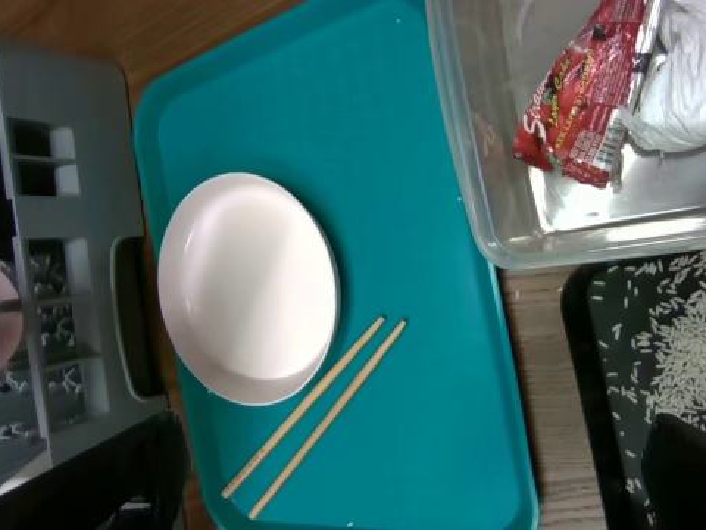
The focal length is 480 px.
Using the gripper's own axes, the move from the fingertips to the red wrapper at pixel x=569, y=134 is 3.5 inches right, 1.0 inches up and 8.1 inches forward.
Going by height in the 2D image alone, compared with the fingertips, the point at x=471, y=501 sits lower.
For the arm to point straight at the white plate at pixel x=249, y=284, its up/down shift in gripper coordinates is 4.5 inches down.
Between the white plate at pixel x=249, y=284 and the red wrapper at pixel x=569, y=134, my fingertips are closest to the red wrapper.
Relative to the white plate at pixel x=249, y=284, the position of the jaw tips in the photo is lower.
